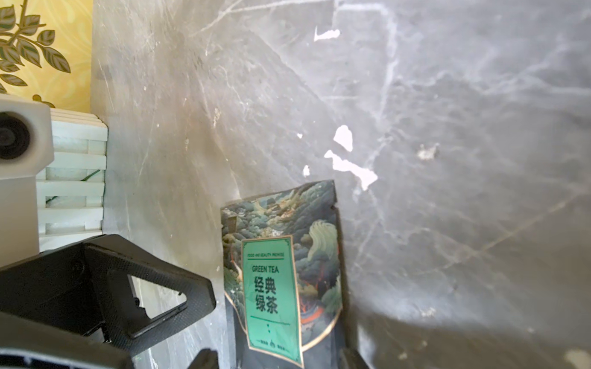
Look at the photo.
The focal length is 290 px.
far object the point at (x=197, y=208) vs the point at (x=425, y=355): the point at (x=197, y=208)
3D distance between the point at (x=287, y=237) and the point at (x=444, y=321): 6.7 centimetres
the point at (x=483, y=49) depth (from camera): 8.3 centimetres
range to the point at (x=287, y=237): 13.2 centimetres
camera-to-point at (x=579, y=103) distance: 7.0 centimetres
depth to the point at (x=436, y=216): 8.9 centimetres
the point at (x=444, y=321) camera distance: 8.7 centimetres
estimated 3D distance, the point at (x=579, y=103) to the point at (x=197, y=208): 18.4 centimetres
